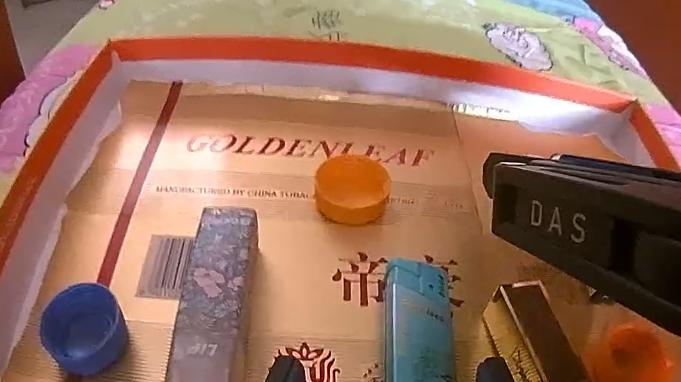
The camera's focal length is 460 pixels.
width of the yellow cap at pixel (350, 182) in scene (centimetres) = 2.9
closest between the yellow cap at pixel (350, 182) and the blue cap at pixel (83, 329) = blue cap
